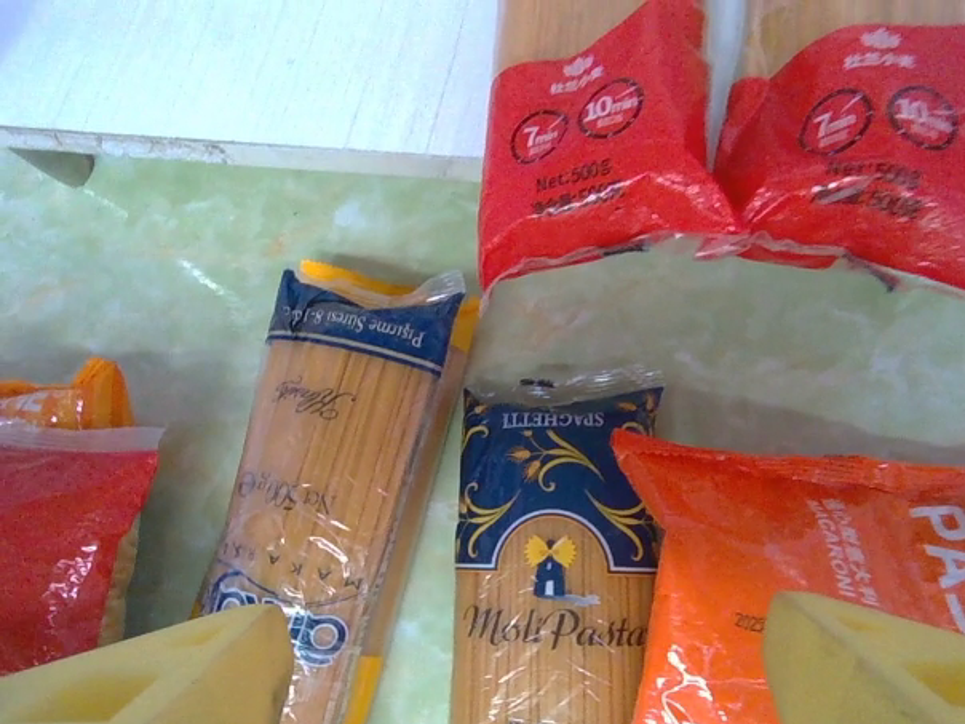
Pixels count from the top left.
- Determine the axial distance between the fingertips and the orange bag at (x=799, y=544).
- 3.2 in
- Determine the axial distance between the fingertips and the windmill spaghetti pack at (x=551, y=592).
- 4.0 in
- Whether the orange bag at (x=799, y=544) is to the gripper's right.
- yes
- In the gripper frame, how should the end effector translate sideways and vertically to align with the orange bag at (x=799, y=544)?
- right: 3.3 in and down: 2.0 in
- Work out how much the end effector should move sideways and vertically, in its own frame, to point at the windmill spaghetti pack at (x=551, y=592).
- right: 0.4 in and down: 3.5 in
